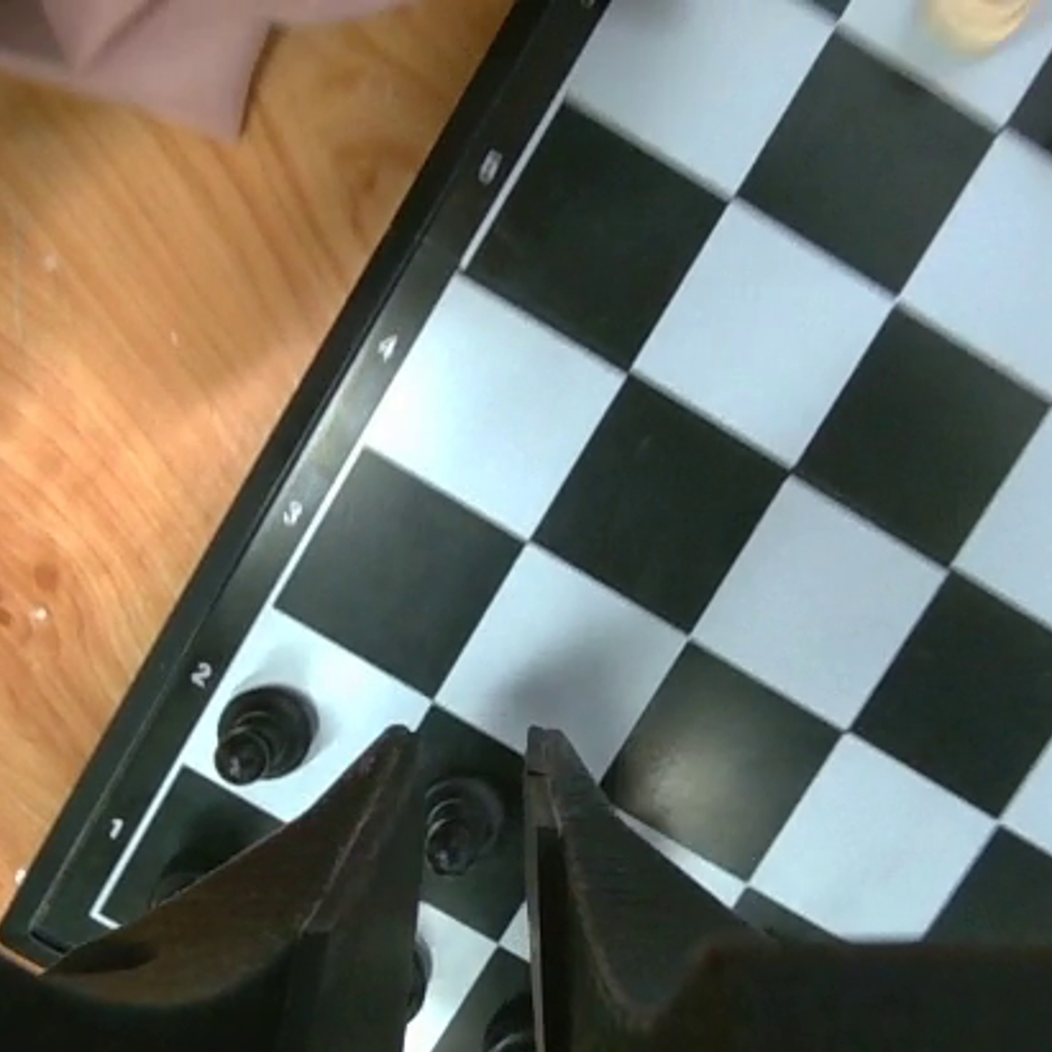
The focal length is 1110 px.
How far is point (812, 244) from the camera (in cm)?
17.9
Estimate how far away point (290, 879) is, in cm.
9.1
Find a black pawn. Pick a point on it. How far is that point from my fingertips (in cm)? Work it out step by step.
Where the fingertips would meet: at (473, 753), depth ≈ 14.9 cm
Black pawn: at (267, 723), depth ≈ 18.3 cm
Ahead = object depth − fingertip depth = 18.3 − 14.9 = 3.4 cm
Right of the fingertips ≈ -3.6 cm
Down from the fingertips ≈ 0.0 cm
Total distance = √(ahead² + right² + down²) = √(3.4² + (-3.6)² + 0.0²) = 5.0 cm
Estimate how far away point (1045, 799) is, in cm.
19.0
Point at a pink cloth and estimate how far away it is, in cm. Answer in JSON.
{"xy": [154, 52], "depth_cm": 16.9}
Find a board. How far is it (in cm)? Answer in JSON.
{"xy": [991, 523], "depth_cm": 18.4}
